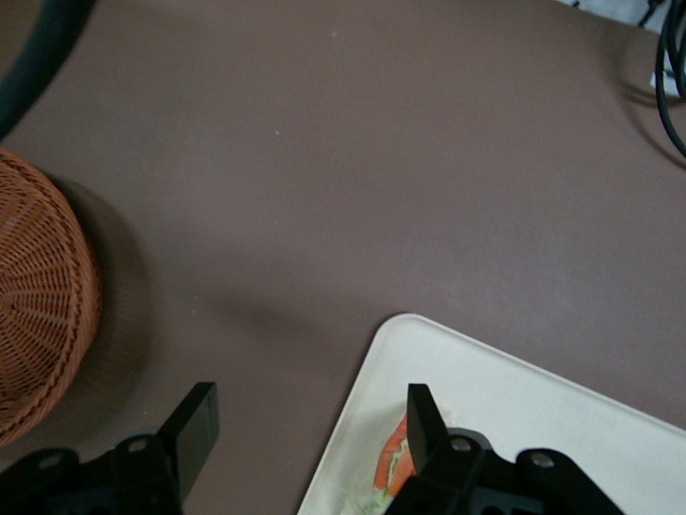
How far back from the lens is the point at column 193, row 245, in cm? 41.8 cm
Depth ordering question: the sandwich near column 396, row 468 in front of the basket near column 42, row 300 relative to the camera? yes
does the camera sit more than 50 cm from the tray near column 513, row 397 no
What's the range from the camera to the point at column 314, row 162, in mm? 410 mm
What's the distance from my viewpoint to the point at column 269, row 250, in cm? 41.1 cm
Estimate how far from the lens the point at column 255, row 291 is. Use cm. 41.1 cm
